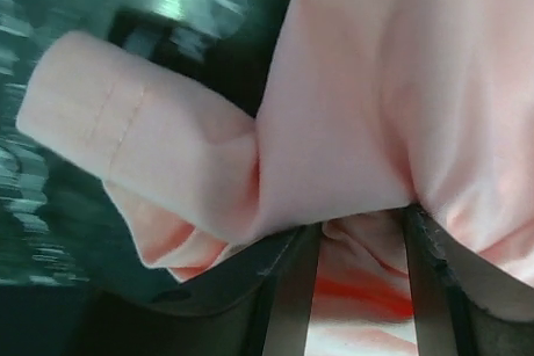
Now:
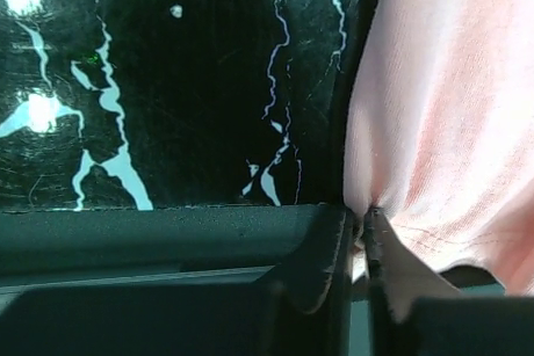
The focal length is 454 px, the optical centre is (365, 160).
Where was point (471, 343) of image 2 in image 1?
on the gripper
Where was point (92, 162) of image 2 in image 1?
out of view
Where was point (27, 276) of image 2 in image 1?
out of view
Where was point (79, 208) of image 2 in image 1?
out of view
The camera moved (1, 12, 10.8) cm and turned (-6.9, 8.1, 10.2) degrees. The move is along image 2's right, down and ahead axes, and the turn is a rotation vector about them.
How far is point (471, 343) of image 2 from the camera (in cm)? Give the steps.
In image 1: it moves with the camera, so can't triangulate
Depth by eye: about 3.5 cm
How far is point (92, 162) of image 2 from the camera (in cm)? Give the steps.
In image 1: out of view, so can't triangulate
Depth by eye: about 10.6 cm
